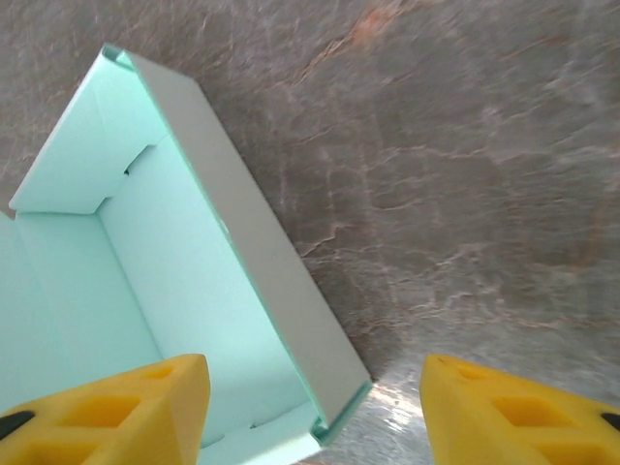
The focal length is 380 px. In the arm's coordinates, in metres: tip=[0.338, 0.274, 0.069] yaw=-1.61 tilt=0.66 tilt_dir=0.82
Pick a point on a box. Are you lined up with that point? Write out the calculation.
Box: pixel (146, 292)
Going straight down, the gripper lands at: (385, 322)
Offset right in the image ≈ -0.130 m
Offset up in the image ≈ -0.002 m
Image right, in the arm's axes = (cos(yaw), sin(yaw)) = (cos(-1.61), sin(-1.61)) = (-0.039, -0.999)
Image up, in the arm's axes = (-sin(yaw), cos(yaw)) = (0.999, -0.039)
Move = offset right × image right + offset up × image up = -0.130 × (-0.039, -0.999) + (-0.002) × (0.999, -0.039) = (0.003, 0.130) m
Target = tip + move = (0.338, 0.274) + (0.003, 0.130) = (0.341, 0.404) m
Length of the move = √(0.003² + 0.130²) = 0.130 m
Lined up (within 0.02 m)? 0.130 ≥ 0.02, so no
